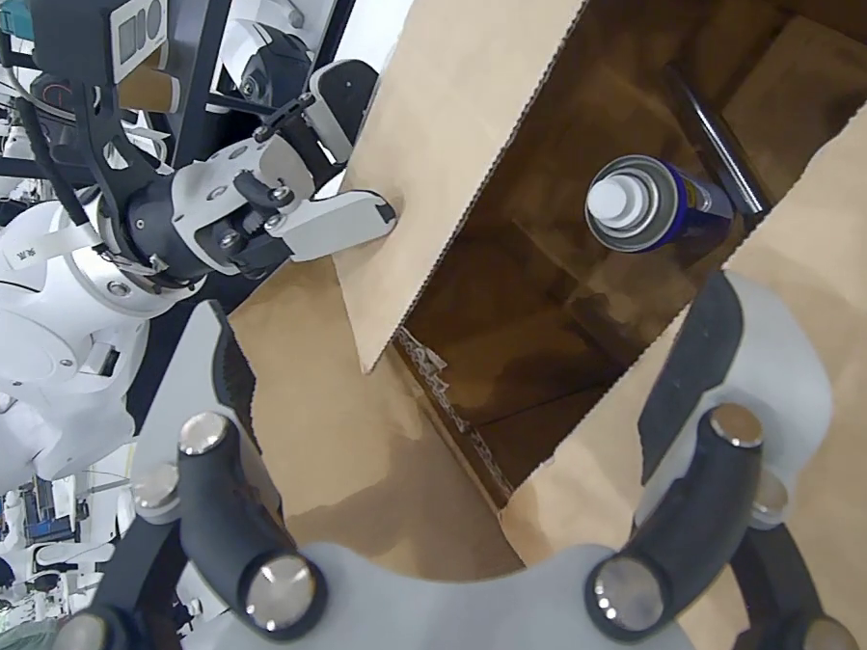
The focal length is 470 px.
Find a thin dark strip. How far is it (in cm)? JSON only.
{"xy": [714, 143], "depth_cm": 26.2}
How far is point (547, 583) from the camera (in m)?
0.061
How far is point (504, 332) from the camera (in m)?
0.278
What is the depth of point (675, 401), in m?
0.086
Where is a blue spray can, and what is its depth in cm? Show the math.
Location: (635, 206)
Edges: (661, 159), (661, 247)
Size in the image = 247 − 159 = 88 px
Actual size ≈ 3.6 cm
Depth = focal length × actual size ÷ size in the image = 470 × 3.6 ÷ 88 = 19.2 cm
